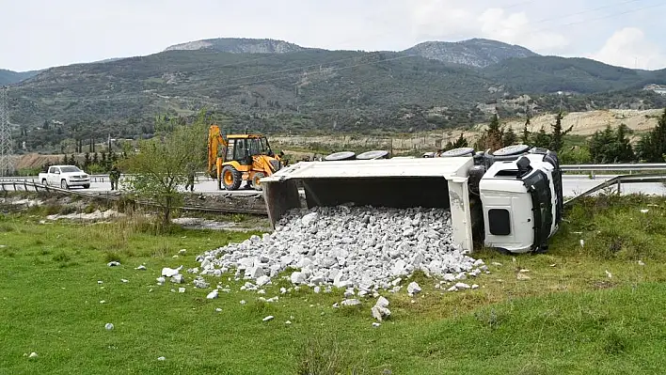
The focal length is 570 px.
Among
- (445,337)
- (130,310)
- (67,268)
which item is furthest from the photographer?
(67,268)

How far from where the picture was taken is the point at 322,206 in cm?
1648

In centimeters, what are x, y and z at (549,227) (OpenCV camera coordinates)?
(469, 88, 1242)

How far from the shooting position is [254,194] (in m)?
22.3

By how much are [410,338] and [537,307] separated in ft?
5.24

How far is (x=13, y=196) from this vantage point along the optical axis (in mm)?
30844

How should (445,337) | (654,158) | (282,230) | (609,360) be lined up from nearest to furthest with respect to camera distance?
(609,360), (445,337), (282,230), (654,158)

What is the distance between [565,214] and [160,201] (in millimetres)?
12182

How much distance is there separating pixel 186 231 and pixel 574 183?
1403cm

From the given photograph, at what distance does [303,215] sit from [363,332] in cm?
787

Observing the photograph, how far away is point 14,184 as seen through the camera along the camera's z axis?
3291cm

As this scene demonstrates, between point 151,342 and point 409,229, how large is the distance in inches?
265

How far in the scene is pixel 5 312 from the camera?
8.01m

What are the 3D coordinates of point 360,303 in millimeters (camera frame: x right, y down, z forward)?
(415, 1729, 8570)

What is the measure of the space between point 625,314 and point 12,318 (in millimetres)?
7780

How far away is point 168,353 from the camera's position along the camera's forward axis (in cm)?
659

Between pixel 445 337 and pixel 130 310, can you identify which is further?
pixel 130 310

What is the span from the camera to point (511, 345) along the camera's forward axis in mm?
6266

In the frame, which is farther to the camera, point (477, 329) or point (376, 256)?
point (376, 256)

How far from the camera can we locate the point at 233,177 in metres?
24.7

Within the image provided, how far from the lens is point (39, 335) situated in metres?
7.14

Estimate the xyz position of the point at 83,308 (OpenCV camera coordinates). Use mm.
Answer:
(-3609, 1753, 8289)

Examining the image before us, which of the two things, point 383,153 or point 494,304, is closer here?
point 494,304
